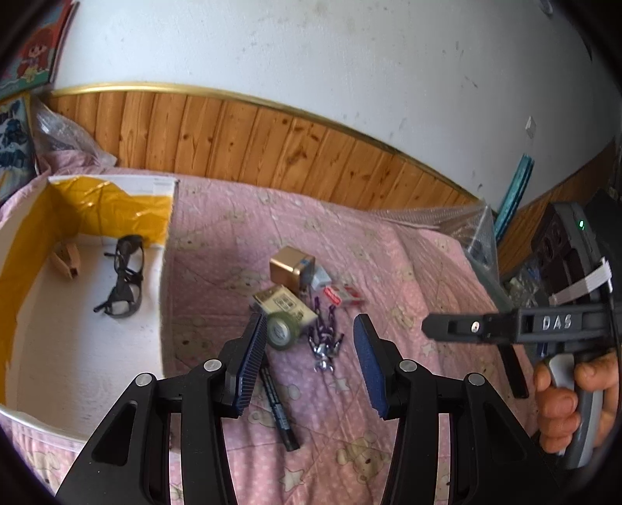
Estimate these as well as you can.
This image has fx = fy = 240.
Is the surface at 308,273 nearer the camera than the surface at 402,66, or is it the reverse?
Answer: The surface at 308,273
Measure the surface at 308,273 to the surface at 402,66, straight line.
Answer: 61.2 centimetres
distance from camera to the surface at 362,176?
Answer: 67.0 centimetres
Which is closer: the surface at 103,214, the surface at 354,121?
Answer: The surface at 103,214
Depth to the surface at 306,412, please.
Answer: 22.1 centimetres
